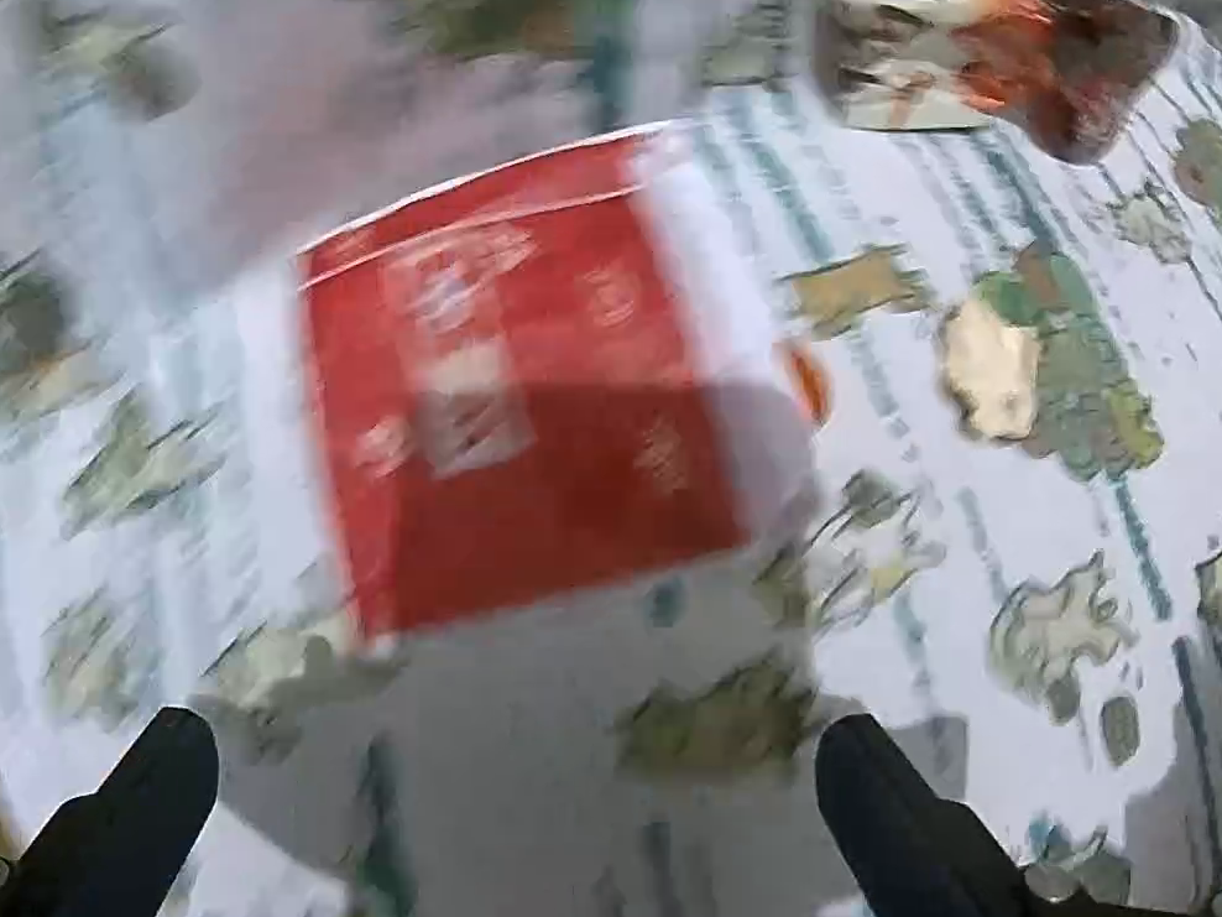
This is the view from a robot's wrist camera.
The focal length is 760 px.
The red packet at x=517, y=433 has a depth from the camera of 7.0 inches.
Measured across, the red packet at x=517, y=433 comes to 3.7 inches.
